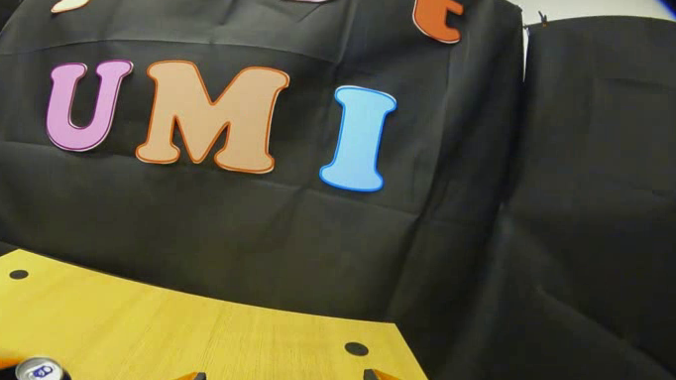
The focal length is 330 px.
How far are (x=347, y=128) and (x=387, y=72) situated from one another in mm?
218

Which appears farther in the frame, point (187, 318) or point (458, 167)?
point (458, 167)

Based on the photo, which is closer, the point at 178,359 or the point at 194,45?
the point at 178,359

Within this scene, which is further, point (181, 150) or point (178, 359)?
point (181, 150)

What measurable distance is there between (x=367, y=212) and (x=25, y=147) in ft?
3.168

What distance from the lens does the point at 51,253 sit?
61.7cm

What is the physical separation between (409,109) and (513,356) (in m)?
0.772

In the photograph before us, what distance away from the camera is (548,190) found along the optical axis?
0.763 m

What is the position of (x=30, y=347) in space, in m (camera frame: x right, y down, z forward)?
(-0.486, 0.253, 0.279)

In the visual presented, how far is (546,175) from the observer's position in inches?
30.80

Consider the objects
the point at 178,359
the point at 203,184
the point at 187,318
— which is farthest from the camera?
the point at 203,184

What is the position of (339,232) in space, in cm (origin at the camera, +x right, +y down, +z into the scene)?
(0.5, 11.3, 77.6)

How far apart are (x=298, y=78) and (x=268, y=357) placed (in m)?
0.699

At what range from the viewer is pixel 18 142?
22.97 inches

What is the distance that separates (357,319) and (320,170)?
417 millimetres

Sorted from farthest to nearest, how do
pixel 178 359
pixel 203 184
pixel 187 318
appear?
pixel 203 184 > pixel 187 318 > pixel 178 359

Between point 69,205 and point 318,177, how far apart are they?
649mm

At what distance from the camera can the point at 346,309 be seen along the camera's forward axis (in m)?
0.790

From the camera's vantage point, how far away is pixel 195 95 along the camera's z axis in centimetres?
70.7

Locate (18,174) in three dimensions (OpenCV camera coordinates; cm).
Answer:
(-86.7, -12.6, 58.6)

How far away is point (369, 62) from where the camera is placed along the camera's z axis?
0.801 metres

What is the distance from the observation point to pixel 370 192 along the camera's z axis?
79.3cm

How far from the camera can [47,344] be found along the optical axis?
30.9cm
